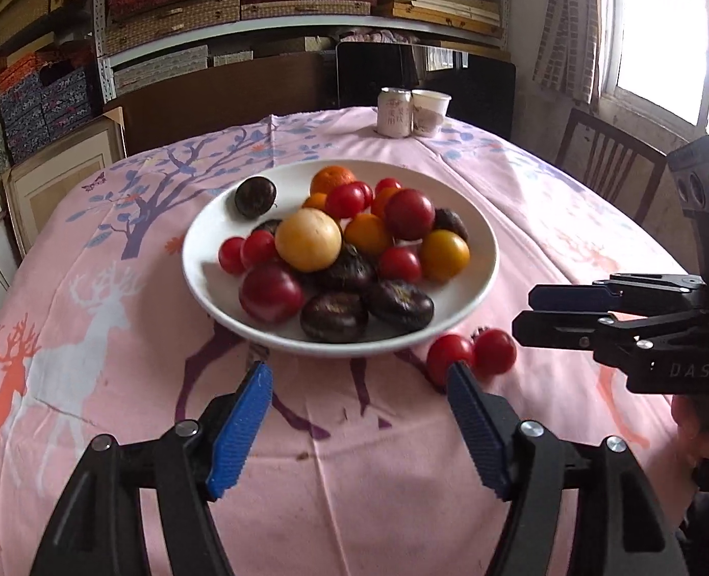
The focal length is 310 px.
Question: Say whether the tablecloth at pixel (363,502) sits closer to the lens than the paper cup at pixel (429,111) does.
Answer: Yep.

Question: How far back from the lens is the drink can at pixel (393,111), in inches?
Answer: It's roughly 19.3 inches from the lens.

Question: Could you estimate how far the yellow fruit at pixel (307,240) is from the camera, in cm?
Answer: 18.4 centimetres.

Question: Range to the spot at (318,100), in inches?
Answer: Around 43.5 inches.

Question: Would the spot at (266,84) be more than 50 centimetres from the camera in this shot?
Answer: Yep.

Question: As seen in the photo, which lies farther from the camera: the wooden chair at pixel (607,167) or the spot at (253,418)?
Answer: The wooden chair at pixel (607,167) is the more distant one.

